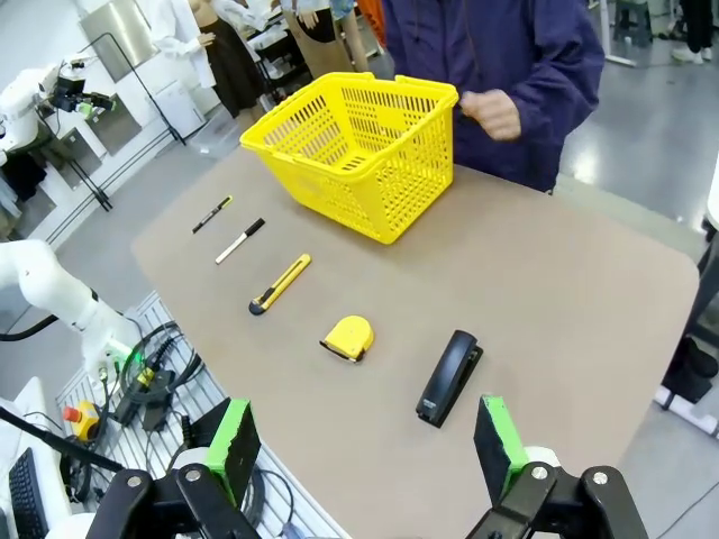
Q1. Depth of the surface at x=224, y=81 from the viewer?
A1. 2.18 m

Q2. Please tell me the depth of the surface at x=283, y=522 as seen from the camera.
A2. 0.59 m

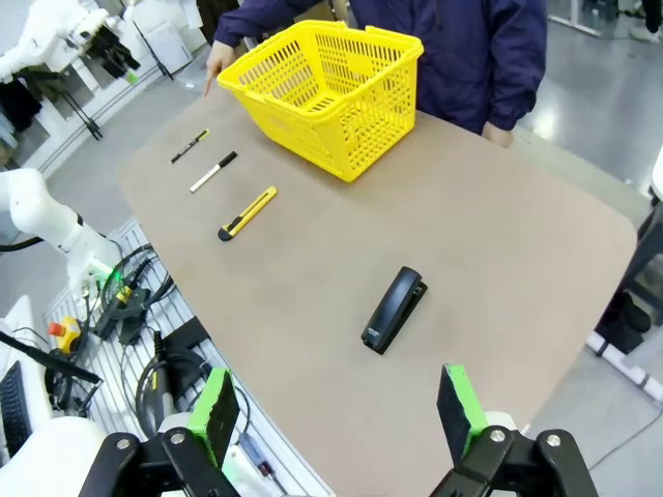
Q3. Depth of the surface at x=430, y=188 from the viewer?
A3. 0.62 m

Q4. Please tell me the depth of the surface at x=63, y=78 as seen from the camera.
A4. 3.16 m

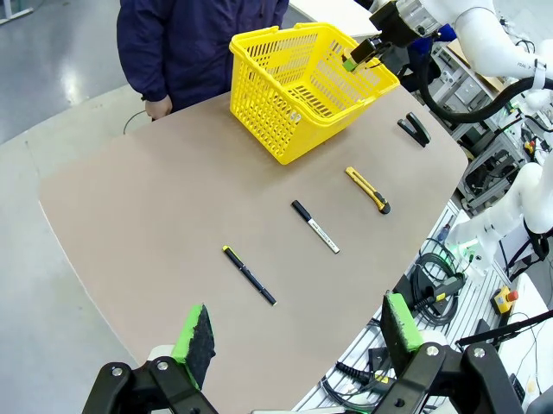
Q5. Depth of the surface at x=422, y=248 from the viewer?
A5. 0.92 m

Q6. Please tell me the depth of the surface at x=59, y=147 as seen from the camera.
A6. 1.41 m

